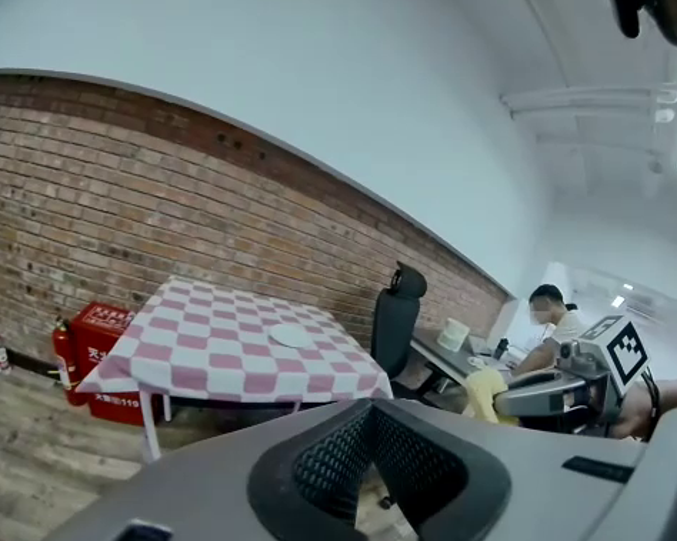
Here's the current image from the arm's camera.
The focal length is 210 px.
From the viewpoint of this shot, is the spot at pixel (286, 290) under 1600 mm away?
a) No
b) Yes
Answer: b
From the viewpoint of this shot, is the spot at pixel (270, 142) under 400 mm away?
a) No
b) Yes
Answer: a
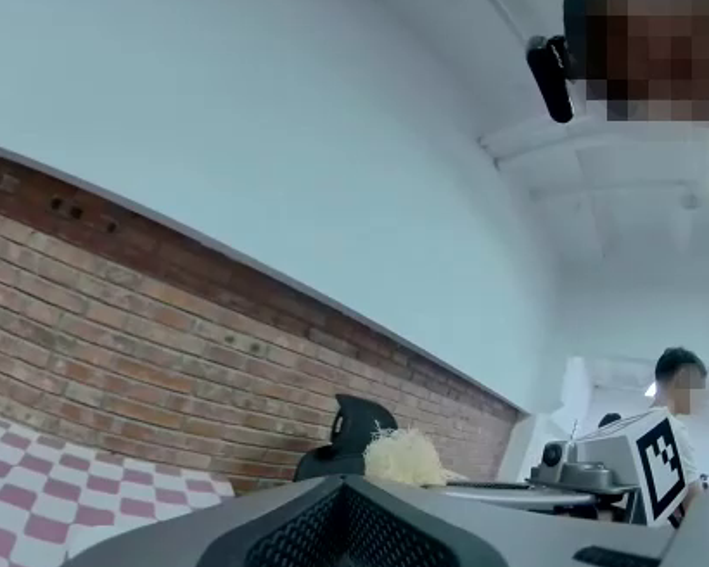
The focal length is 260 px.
From the viewpoint of this shot, is the spot at pixel (170, 414) under 260 mm away?
a) No
b) Yes
Answer: a
From the viewpoint of this shot, is the spot at pixel (244, 464) under 300 mm away?
a) No
b) Yes
Answer: a
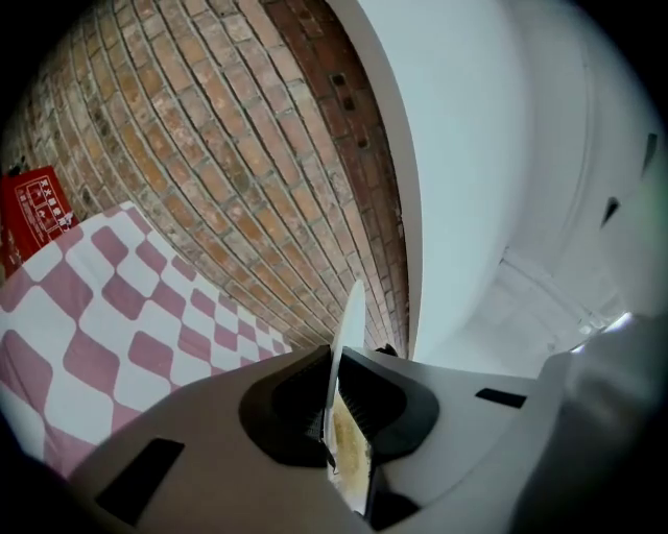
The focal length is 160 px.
From the viewpoint of this shot, is the spot at pixel (253, 162) under 160 mm away?
a) No
b) Yes
Answer: a
From the viewpoint of this shot, is the spot at pixel (403, 146) under 200 mm away?
a) Yes
b) No
Answer: b
